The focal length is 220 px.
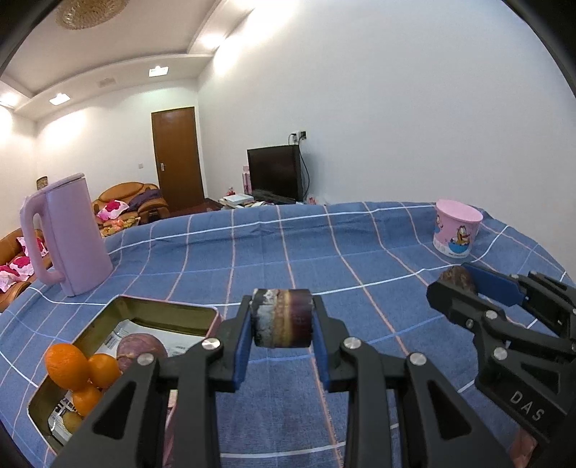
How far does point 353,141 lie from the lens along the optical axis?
1.21 meters

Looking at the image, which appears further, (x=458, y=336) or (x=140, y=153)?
(x=140, y=153)

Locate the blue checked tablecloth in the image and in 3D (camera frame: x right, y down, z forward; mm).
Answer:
(324, 252), at (71, 10, 367)

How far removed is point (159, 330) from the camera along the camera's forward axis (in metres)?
0.21

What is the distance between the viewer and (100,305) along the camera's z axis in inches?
9.81

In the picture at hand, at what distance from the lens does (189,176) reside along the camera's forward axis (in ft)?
12.87

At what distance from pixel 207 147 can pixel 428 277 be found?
13.253 feet

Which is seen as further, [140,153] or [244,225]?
[140,153]

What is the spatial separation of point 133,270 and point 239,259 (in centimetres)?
21.5

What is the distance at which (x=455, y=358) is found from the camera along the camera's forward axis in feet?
0.47

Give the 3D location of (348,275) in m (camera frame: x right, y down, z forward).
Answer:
(0.094, 0.042, 0.301)

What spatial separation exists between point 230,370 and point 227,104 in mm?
3150

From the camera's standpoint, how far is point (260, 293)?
0.371ft

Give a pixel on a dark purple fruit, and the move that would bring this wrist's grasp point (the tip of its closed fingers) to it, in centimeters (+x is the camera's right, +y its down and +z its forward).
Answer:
(282,318), offset (0.0, 0.0, -2.8)

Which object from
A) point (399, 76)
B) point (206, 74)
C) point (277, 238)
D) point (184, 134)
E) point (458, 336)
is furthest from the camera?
point (184, 134)

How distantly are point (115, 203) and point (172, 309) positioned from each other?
11.467 ft

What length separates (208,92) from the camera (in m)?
2.90

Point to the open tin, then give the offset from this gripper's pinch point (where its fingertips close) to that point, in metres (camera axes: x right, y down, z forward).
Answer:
[169,313], offset (-0.119, 0.036, 0.072)

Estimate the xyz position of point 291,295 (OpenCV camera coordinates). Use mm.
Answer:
(5, 25, 111)

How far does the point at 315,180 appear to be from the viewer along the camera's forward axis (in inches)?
63.80
